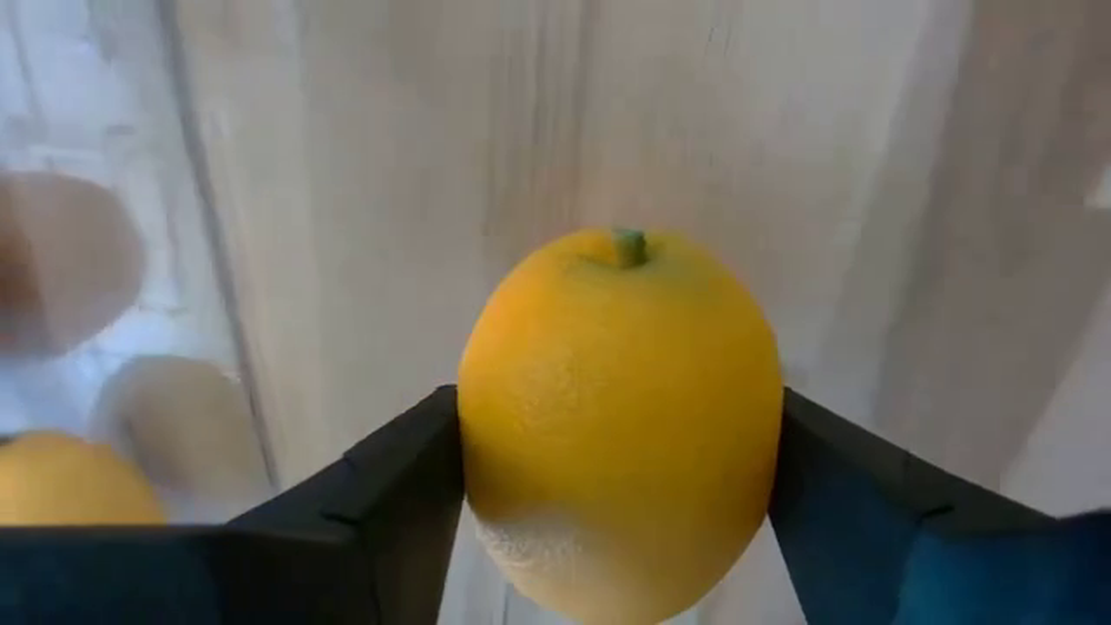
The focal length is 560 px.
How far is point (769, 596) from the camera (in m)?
0.173
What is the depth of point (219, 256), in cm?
15.1
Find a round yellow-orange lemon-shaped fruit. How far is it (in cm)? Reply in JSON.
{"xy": [622, 384], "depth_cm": 7.7}
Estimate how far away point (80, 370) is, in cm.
17.6
